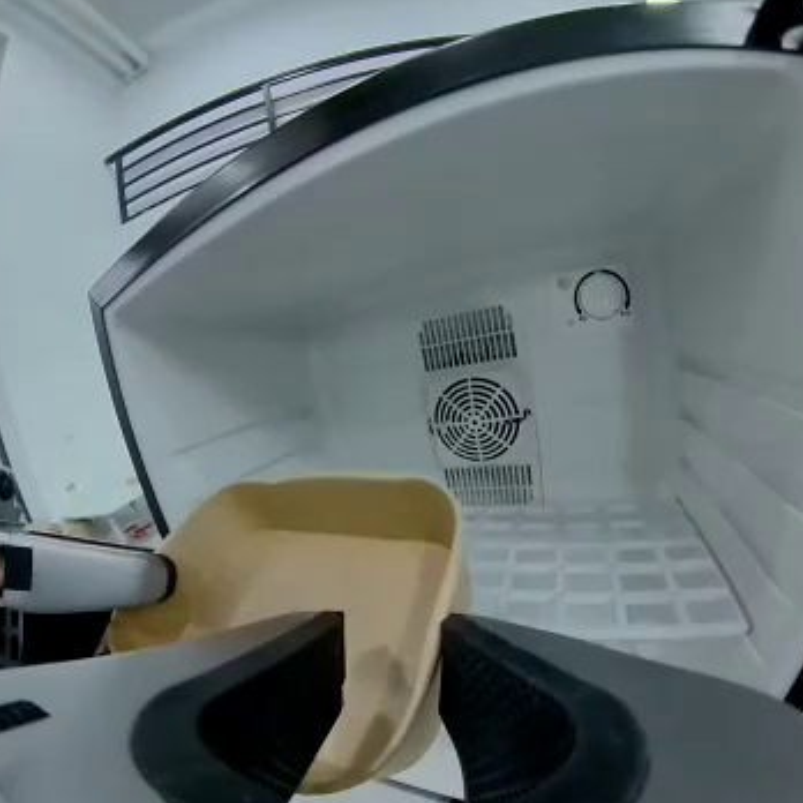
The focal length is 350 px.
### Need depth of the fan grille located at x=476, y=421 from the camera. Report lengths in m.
around 0.316 m

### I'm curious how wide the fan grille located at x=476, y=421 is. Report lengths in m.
around 0.081 m

